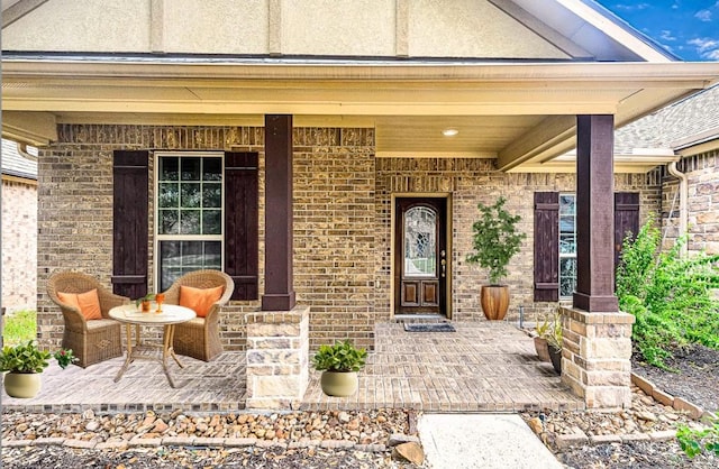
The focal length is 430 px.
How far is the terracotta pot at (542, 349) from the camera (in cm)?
462.1
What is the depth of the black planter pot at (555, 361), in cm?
427.3
